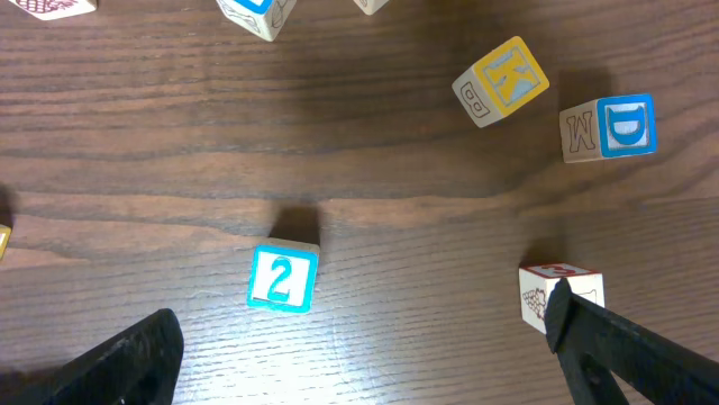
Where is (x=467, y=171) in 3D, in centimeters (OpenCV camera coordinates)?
(6.4, -1.7, 20.6)

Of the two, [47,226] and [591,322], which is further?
[47,226]

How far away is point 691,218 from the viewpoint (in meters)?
0.218

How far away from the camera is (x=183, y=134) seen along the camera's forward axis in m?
0.194

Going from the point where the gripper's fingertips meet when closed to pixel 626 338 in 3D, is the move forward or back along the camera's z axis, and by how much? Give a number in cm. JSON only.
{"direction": "back", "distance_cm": 2.5}

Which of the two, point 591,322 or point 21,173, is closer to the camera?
point 591,322

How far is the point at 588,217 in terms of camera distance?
0.697 ft

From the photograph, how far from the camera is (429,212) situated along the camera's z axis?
0.673 ft

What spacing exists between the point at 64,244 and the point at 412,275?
0.187 m

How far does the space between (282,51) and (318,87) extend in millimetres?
27

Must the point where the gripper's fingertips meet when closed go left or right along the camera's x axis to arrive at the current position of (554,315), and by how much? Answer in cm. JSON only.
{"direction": "right", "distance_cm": 5.0}

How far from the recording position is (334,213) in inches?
7.91

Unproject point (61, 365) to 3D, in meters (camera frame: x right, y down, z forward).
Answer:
(-0.156, 0.087, 0.191)

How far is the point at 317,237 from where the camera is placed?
0.200 metres

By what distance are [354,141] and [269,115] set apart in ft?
0.159

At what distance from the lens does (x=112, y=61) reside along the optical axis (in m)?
0.191

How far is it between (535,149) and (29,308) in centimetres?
28.8

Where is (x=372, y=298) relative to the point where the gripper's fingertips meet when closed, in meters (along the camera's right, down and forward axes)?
(0.009, 0.020, 0.108)

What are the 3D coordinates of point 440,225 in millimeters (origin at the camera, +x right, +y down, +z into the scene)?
(48, 14, 206)

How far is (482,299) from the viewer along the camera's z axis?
0.208 meters

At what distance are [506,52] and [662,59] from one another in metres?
0.117

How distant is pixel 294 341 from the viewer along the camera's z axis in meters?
0.200

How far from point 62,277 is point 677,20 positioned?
14.87 inches

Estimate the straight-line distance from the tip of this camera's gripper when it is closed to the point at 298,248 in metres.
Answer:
0.085

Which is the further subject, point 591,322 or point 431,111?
point 431,111
